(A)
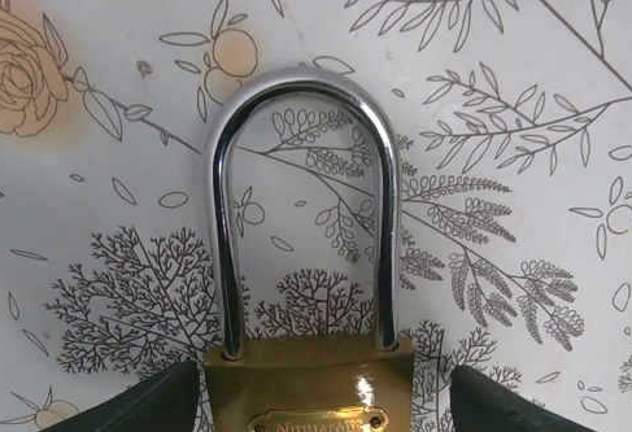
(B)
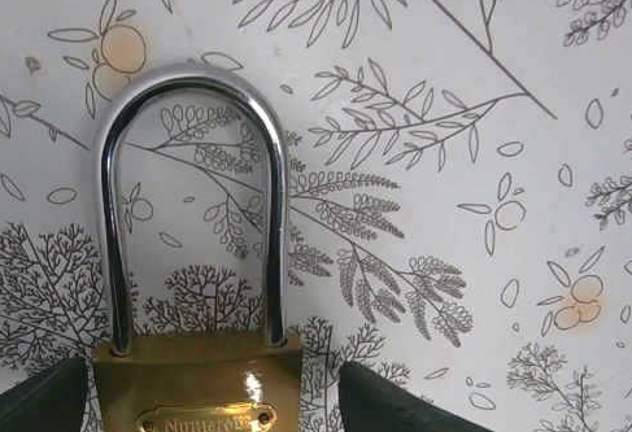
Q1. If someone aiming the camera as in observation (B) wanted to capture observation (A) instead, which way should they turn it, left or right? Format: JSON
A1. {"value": "left"}

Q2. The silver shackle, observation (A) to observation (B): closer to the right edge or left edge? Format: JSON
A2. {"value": "left edge"}

